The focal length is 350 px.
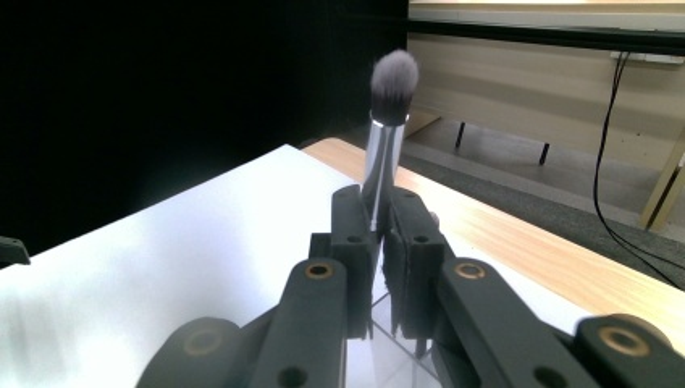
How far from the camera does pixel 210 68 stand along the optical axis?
101.6 cm

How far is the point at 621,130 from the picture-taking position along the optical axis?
1.16 metres

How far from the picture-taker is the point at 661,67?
101.2 centimetres

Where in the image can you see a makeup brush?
[388,138]

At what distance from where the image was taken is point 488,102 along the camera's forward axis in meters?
1.46

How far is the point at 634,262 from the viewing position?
1.17 m

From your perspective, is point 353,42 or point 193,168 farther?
point 353,42

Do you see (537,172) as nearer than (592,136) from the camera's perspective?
No

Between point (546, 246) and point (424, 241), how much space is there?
15.59 inches

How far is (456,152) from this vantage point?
1886 millimetres

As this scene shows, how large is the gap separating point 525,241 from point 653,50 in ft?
2.08

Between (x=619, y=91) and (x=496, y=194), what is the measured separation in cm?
59.1

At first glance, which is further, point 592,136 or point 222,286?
point 592,136

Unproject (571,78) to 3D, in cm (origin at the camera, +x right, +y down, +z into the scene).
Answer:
(78.4, -39.0, 119.0)

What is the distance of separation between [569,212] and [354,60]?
1.04 metres

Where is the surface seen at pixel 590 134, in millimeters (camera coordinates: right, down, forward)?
(879, -203, 1230)

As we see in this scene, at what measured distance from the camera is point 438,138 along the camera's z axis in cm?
204.5

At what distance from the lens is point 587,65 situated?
1.14m
